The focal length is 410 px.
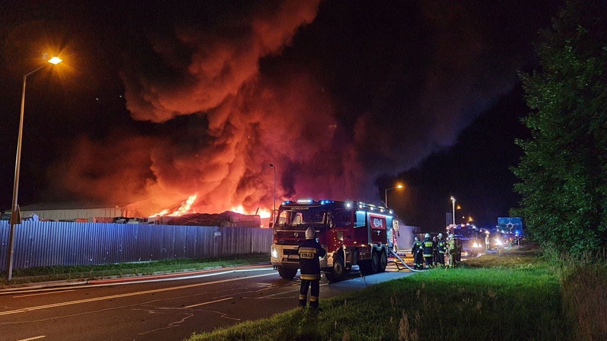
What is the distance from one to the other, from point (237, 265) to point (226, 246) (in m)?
4.80

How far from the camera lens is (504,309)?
6.54 meters

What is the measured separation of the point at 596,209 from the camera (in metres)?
11.3

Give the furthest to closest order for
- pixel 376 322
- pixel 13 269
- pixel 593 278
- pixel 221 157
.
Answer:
pixel 221 157 → pixel 13 269 → pixel 593 278 → pixel 376 322

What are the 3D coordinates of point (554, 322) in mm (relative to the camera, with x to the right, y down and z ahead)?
(3459, 2095, 5691)

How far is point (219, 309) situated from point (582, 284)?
6.37 meters

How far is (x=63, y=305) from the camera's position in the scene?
8664 millimetres

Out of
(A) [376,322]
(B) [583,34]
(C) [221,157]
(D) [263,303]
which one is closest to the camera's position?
(A) [376,322]

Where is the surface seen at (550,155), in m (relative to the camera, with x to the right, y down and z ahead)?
(7.40, -0.45, 12.39)

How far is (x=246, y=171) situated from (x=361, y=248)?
3040cm

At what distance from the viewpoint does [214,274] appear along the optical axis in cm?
1627

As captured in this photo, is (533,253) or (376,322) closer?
(376,322)

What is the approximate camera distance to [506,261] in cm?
1616

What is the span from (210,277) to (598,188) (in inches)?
476

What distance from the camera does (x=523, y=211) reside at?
46.6 feet

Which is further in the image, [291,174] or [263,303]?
[291,174]

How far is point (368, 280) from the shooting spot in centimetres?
1259

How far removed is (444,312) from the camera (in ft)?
20.9

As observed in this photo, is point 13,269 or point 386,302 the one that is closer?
point 386,302

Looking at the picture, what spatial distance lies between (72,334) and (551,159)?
12792 millimetres

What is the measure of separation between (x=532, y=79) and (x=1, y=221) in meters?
18.9

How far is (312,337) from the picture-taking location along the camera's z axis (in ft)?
17.2

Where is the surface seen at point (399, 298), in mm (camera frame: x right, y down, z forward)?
(1792, 2403, 7734)
